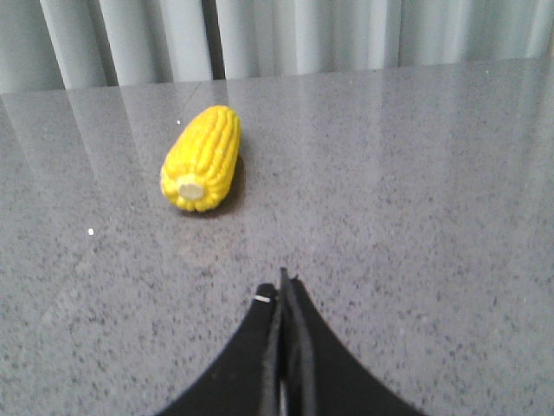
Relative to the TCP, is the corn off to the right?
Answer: No
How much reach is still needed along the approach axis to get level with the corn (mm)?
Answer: Approx. 181 millimetres.
